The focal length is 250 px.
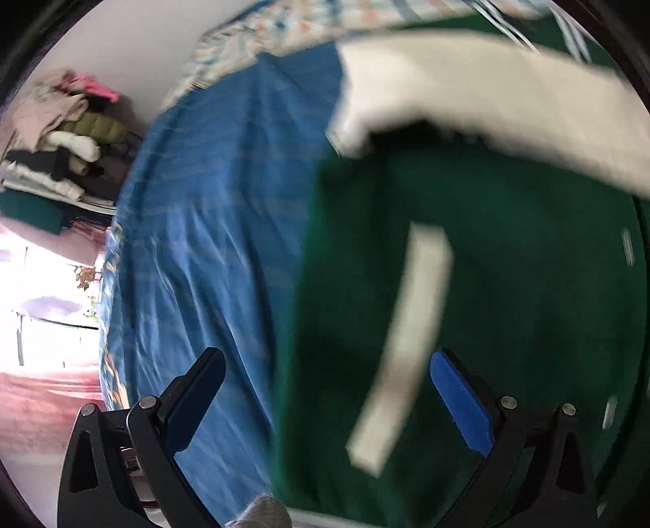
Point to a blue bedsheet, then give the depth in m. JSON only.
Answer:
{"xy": [211, 227], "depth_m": 0.264}

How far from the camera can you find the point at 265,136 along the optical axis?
9.88 inches

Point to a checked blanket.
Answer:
(325, 24)

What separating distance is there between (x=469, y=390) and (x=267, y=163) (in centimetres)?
26.0

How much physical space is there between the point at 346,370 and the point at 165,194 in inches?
15.05

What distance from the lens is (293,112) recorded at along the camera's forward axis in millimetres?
241

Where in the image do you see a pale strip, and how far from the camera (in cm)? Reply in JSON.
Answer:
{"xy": [410, 337], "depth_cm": 15.6}

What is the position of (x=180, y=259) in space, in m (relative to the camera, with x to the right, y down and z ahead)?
(-0.184, -0.025, 0.284)

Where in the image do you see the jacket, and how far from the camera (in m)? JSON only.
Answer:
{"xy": [528, 252], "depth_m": 0.131}

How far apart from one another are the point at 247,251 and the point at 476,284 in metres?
0.20

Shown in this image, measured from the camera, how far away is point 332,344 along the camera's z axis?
0.562ft

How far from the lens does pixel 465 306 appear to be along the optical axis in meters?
0.14

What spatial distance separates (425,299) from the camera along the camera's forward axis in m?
0.16

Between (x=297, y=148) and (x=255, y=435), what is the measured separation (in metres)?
0.29

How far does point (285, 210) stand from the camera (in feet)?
0.73

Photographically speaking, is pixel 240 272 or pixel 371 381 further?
pixel 240 272

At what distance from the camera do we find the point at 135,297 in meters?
0.34

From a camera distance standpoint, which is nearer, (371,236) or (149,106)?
(371,236)

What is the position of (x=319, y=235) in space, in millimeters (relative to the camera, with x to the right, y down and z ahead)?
(-3, -33, 186)

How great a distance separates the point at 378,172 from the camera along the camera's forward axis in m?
0.18

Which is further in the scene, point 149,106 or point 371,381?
point 149,106
